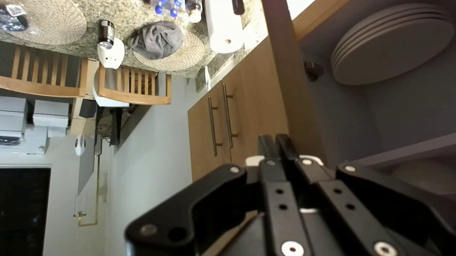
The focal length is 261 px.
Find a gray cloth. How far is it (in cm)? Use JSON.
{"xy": [158, 38], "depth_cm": 124.4}
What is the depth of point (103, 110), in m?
2.909
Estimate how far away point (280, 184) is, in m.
0.103
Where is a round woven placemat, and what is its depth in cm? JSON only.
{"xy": [193, 51], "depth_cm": 144.5}
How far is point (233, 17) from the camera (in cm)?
113.6
